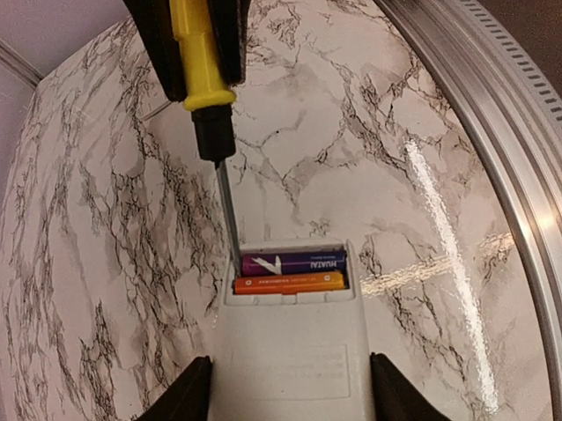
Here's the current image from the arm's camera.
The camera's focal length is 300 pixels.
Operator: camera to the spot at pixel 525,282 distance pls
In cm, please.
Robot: Around 16.7 cm
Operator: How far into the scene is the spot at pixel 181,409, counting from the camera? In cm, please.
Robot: Around 6.3 cm
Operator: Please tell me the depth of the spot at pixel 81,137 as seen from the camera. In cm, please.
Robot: Around 36.2 cm
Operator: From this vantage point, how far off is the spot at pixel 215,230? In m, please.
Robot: Around 0.250 m
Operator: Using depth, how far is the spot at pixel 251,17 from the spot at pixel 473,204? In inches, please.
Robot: Around 13.6 in
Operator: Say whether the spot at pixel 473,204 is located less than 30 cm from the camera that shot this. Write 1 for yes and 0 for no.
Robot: 1
